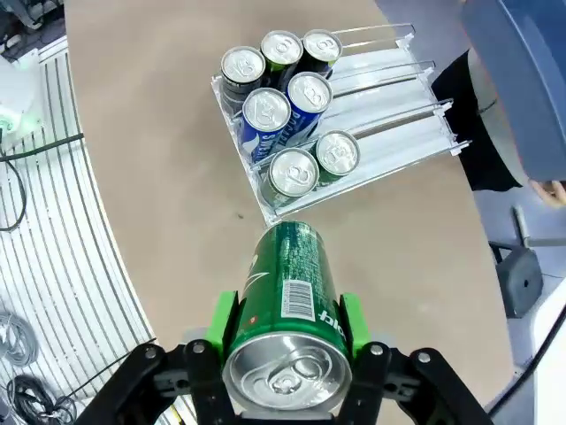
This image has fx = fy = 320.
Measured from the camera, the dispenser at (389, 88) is 50.2 cm away.
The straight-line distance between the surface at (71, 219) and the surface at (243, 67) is 45.3 cm.
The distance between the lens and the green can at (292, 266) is 14.2 cm.
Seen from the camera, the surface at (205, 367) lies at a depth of 9.3 cm.
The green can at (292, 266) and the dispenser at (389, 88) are 47.6 cm apart.
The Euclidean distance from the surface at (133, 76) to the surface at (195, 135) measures 15.5 cm.
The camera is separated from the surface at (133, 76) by 44.1 cm.
